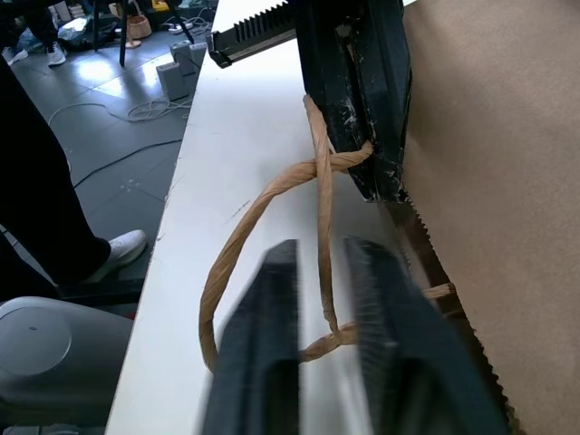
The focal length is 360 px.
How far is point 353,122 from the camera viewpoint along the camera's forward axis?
0.11 m

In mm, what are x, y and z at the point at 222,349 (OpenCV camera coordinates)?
(-11, 24, 64)

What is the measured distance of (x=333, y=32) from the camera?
4.39 inches

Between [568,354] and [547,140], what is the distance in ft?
0.19

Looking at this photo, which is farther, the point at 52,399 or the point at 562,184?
the point at 52,399

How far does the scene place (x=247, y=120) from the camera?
270mm

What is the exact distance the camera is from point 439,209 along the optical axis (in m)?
0.11

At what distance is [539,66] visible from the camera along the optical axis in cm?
11.2

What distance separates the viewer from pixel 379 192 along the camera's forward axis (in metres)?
0.11

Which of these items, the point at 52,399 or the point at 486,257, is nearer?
the point at 486,257

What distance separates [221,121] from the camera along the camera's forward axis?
27.2 centimetres

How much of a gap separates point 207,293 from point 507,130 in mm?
100

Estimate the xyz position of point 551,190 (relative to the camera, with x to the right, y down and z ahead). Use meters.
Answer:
(0.069, -0.007, 0.091)

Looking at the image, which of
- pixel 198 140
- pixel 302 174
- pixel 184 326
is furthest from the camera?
pixel 198 140

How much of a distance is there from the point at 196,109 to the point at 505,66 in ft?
0.75

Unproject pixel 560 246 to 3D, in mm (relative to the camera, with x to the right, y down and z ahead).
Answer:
(65, 7, 84)

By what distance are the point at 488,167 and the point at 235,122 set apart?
7.81 inches

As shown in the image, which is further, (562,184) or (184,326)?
(184,326)

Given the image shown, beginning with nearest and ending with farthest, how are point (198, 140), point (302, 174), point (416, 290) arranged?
point (416, 290) → point (302, 174) → point (198, 140)

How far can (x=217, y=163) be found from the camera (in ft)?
0.77

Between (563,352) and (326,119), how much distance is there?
81 mm

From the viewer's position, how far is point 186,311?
0.16 m

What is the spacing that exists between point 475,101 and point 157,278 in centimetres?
15.2
